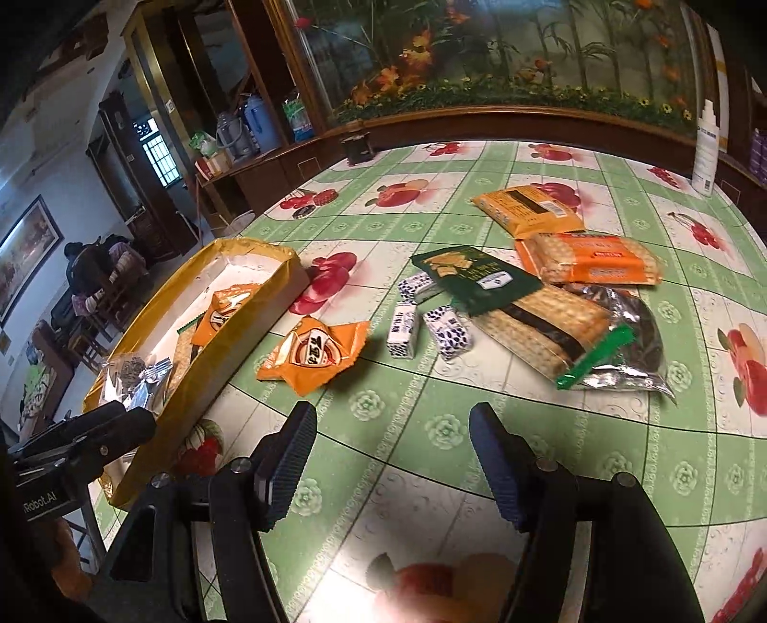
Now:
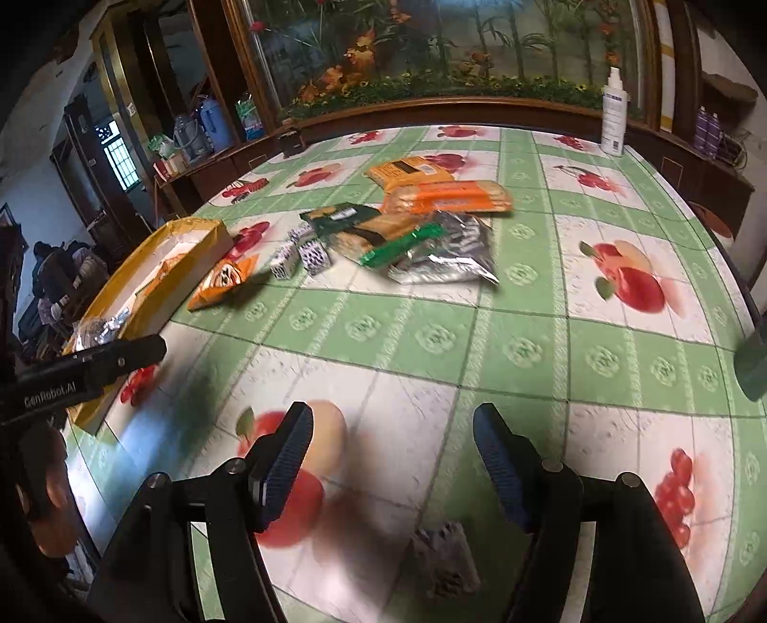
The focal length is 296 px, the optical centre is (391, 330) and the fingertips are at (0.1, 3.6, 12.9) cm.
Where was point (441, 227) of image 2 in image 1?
[629, 328]
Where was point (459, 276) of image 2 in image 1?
[638, 387]
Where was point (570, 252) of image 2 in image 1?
[713, 344]
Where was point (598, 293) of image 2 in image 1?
[735, 398]
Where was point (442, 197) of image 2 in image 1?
[600, 265]
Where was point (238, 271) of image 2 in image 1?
[337, 343]
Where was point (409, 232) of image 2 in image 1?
[601, 333]
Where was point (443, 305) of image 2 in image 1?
[618, 423]
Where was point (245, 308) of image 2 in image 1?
[350, 397]
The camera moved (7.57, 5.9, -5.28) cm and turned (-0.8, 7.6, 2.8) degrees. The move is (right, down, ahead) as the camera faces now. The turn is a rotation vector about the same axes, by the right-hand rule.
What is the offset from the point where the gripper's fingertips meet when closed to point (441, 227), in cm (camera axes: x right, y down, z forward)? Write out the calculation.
Same point in image 1: (629, 328)
Lens distortion: too large to triangulate
Depth: about 18.6 cm
Right of the camera: about 3.3 cm
Down from the camera: about -6.8 cm
Offset = (right, down, depth) - fingertips = (3.3, -6.8, 18.6) - (0.1, 3.6, 12.9) = (3.2, -10.4, 5.7) cm
Between the fingers? no
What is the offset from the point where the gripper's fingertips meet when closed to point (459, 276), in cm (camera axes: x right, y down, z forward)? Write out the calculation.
Same point in image 1: (638, 387)
Lens distortion: too large to triangulate
Depth: about 18.9 cm
Right of the camera: about 4.5 cm
Down from the camera: about -3.5 cm
Offset = (right, down, depth) - fingertips = (4.5, -3.5, 18.9) - (0.1, 3.6, 12.9) = (4.4, -7.1, 6.0) cm
Between the fingers? no
